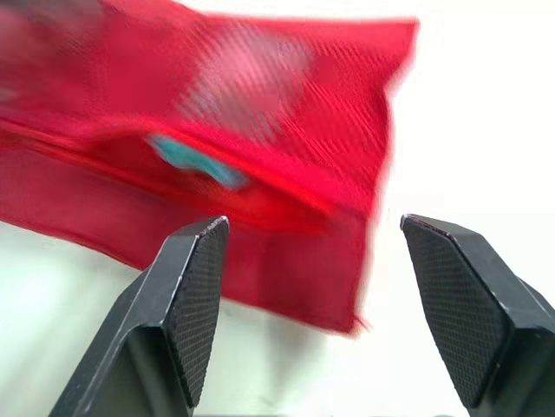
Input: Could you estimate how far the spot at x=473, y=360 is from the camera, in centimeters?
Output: 7 centimeters
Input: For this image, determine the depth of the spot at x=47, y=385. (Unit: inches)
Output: 5 inches
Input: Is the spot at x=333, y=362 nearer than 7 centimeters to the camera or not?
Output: no
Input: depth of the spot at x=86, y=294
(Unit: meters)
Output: 0.13 meters
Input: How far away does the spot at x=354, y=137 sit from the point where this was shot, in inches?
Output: 6 inches
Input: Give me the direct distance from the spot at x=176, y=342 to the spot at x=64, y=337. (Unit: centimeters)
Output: 9 centimeters
